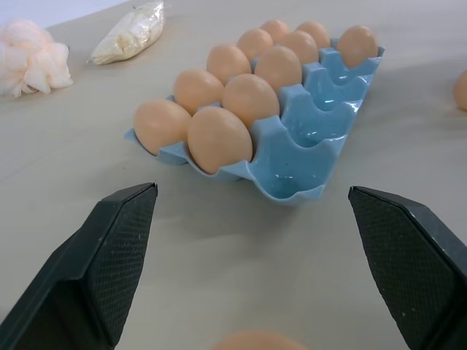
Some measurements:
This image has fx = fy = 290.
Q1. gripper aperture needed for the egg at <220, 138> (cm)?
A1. 3.9 centimeters

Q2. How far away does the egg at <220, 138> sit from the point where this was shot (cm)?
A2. 17.4 centimeters

